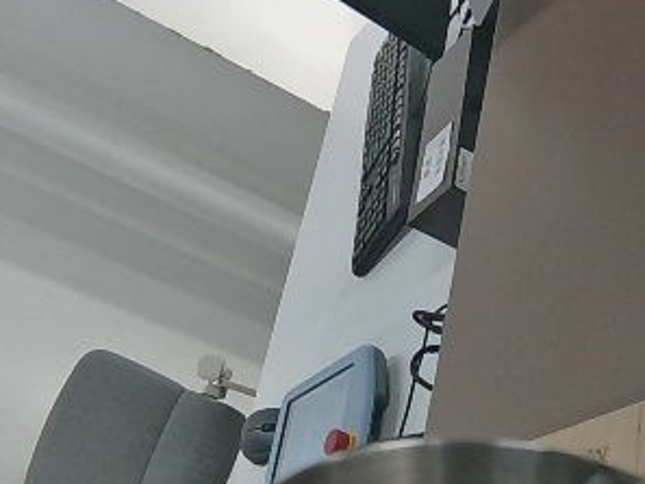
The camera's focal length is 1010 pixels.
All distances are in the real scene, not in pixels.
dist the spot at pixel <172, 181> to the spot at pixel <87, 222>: 1.3 ft
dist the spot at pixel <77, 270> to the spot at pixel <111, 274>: 0.3 ft
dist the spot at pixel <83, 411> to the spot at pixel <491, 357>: 5.8 ft
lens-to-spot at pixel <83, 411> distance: 7.6 ft
